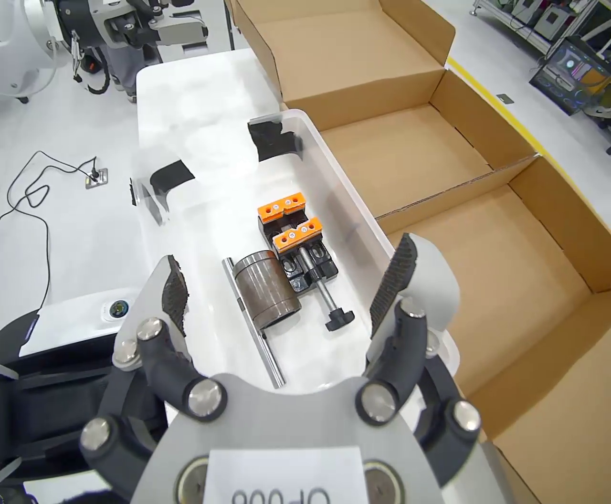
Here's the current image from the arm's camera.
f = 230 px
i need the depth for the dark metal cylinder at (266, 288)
22.8 cm.
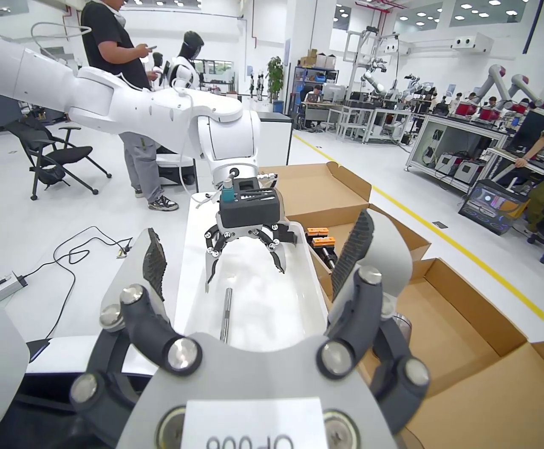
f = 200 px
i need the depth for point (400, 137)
468.5 cm.
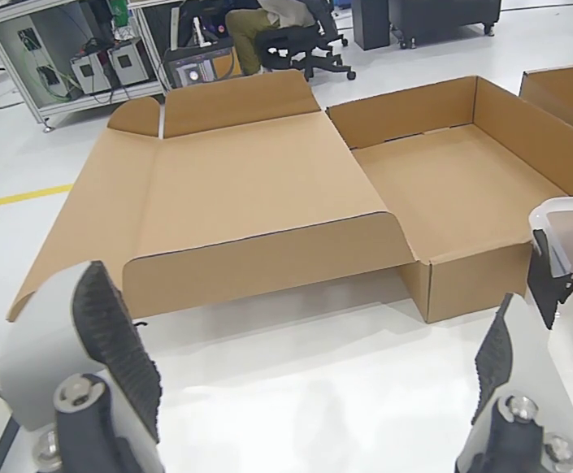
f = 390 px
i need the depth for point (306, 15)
274.9 cm.
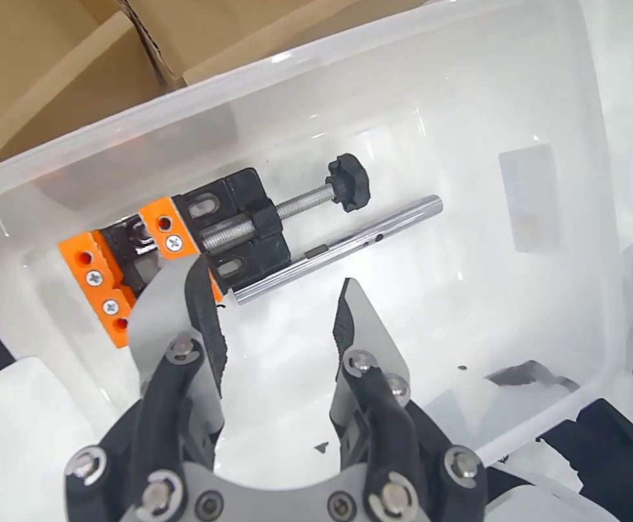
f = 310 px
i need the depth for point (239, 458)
21.4 cm.
